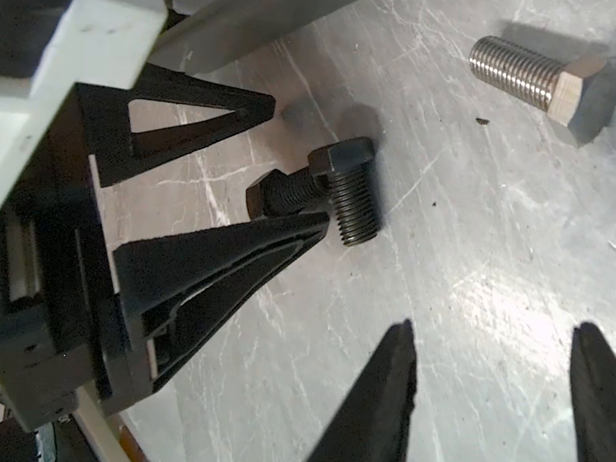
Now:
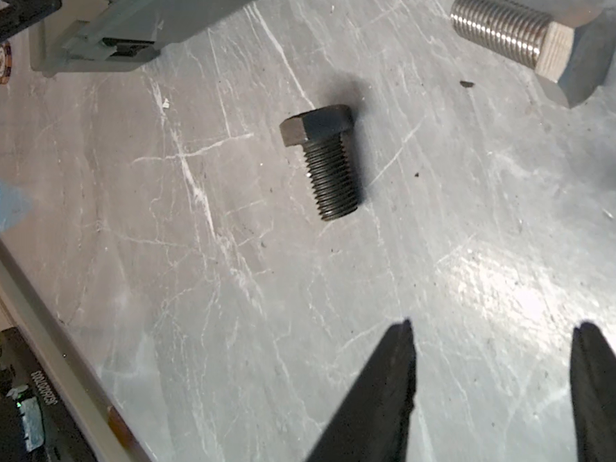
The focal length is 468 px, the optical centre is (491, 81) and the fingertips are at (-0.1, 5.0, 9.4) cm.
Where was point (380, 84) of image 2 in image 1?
[400, 119]
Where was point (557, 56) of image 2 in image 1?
[567, 102]
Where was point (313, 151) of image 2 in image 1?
[338, 180]
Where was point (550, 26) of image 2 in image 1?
[561, 74]
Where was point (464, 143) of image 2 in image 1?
[479, 175]
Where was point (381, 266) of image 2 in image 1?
[399, 289]
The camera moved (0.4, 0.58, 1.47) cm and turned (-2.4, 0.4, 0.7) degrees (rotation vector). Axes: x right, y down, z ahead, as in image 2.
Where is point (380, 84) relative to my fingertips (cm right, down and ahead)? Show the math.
In image 1: (400, 119)
Lens distortion: small
Corrected for the turn = (400, 119) rotated by (2.4, -0.4, -0.7) degrees = (397, 100)
Shift in x = 397 - 380 = 17 px
Pixels from centre = 397 - 491 = -94 px
Depth = (focal length * move right - pixels from centre * move ahead) / shift = (468 * 0.4 - (-94) * 1.47) / 17 = (187.2 - (-138.18)) / 17 = 325.38 / 17 = 19.1 cm
Right of the camera = (x - centre x) * depth / focal length = (380 - 491) * 19.1 / 468 = -4.5 cm
Down from the camera = (y - centre y) * depth / focal length = (84 - 81) * 19.1 / 468 = 0.1 cm
From the fingertips = (right, down, depth) - fingertips = (-4.5, 0.1, 19.1) - (-0.1, 5.0, 9.4) = (-4.4, -4.9, 9.7) cm
If I closed now, would that point be between the fingertips? no
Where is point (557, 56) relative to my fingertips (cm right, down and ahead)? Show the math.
In image 1: (567, 102)
Lens distortion: small, but non-square pixels can throw off triangulation
Depth: about 12.0 cm
Right of the camera = (x - centre x) * depth / focal length = (557 - 491) * 12.0 / 468 = 1.7 cm
Down from the camera = (y - centre y) * depth / focal length = (56 - 81) * 12.0 / 468 = -0.6 cm
From the fingertips = (right, down, depth) - fingertips = (1.7, -0.6, 12.0) - (-0.1, 5.0, 9.4) = (1.8, -5.6, 2.6) cm
If I closed now, would that point be between the fingertips? no
